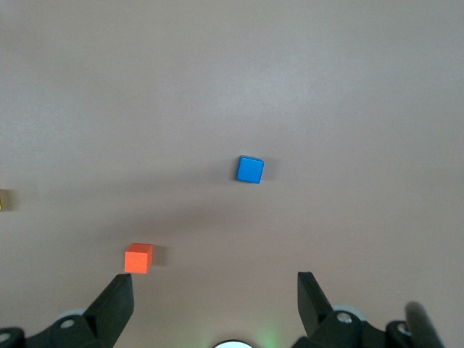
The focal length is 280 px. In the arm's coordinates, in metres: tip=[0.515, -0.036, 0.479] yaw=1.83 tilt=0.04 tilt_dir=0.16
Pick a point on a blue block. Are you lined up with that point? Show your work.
Blue block: at (250, 167)
Where the gripper would land: (227, 167)
Error right in the picture ≈ 0.048 m
Error up in the picture ≈ 0.007 m
Picture right, in the arm's axes = (cos(yaw), sin(yaw)) = (cos(1.83), sin(1.83)) = (-0.256, 0.967)
Picture up, in the arm's axes = (-sin(yaw), cos(yaw)) = (-0.967, -0.256)
Move = error right · picture right + error up · picture up = 0.048 · (-0.256, 0.967) + 0.007 · (-0.967, -0.256) = (-0.019, 0.045) m
New position = tip + move = (0.515, -0.036) + (-0.019, 0.045) = (0.496, 0.009) m
Length of the move = √((-0.019)² + 0.045²) = 0.049 m
Lined up (within 0.02 m)? 0.049 ≥ 0.02, so no
